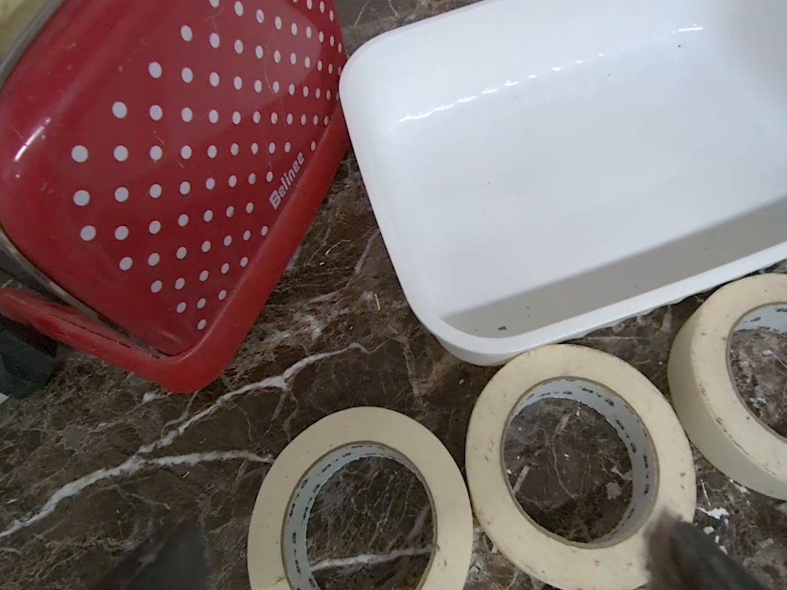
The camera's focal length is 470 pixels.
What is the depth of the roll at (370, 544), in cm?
23.7
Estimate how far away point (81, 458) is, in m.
0.302
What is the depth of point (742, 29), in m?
0.390
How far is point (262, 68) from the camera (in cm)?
26.8
